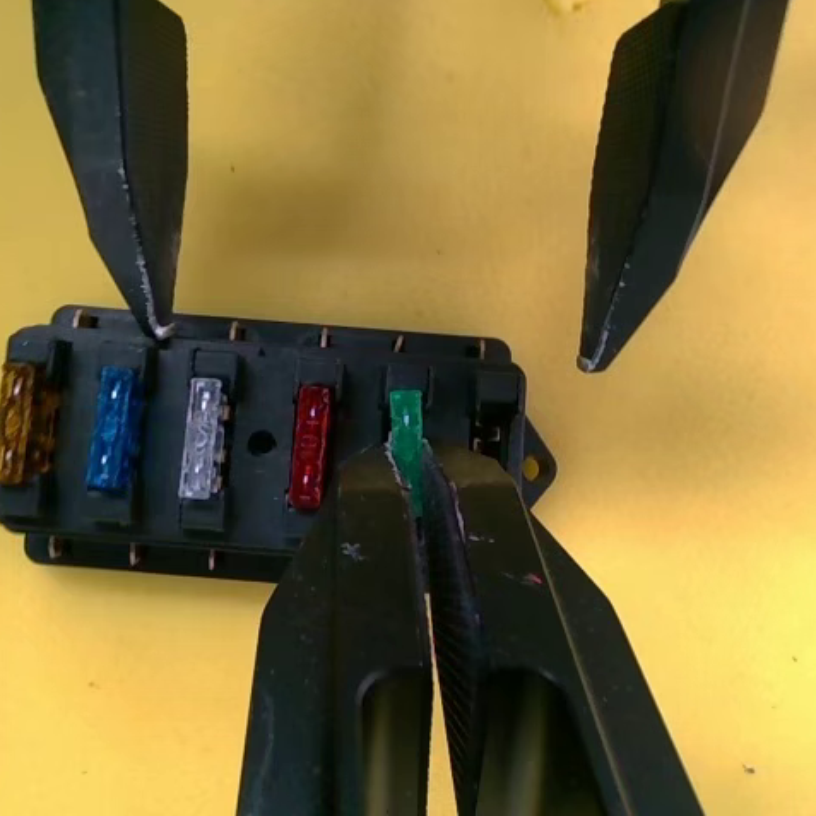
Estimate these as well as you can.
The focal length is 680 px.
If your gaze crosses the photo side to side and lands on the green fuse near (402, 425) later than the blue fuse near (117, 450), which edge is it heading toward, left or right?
right
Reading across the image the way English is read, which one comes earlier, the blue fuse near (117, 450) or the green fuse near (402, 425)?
the blue fuse
